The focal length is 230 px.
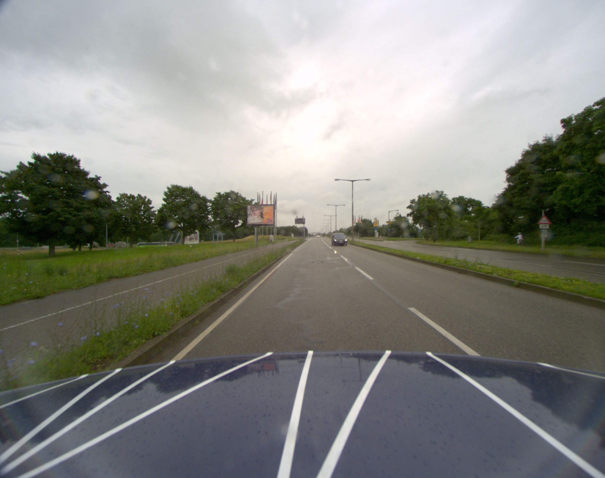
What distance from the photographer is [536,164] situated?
24033 mm

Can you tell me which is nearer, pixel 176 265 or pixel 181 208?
pixel 176 265

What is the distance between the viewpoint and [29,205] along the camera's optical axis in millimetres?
30190

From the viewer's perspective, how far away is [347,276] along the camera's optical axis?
8.99m

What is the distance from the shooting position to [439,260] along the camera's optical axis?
36.5 ft

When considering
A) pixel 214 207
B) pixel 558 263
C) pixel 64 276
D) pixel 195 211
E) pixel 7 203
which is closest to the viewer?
pixel 64 276

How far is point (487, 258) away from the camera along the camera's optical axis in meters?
14.1

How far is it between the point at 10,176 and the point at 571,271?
55088mm

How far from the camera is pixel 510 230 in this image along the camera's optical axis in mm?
30386

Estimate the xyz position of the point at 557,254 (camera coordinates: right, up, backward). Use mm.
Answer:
(18518, -1119, -15965)

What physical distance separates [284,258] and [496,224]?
36390 mm

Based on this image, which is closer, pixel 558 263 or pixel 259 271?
pixel 259 271

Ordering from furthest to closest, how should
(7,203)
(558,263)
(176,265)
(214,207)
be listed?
1. (214,207)
2. (7,203)
3. (558,263)
4. (176,265)

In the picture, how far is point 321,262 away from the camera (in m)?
13.7

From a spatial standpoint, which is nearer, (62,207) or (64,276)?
(64,276)

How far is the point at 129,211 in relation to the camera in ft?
155

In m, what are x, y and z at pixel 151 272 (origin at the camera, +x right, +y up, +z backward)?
(-6.08, -1.34, -9.54)

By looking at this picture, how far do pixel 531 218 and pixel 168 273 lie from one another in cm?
4218

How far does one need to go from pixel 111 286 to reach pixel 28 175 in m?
39.0

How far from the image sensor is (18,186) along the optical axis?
29.6 m

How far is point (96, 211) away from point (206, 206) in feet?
68.2

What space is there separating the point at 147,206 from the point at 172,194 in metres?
5.53

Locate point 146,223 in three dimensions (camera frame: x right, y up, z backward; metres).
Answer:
(-33.97, 3.47, -51.37)
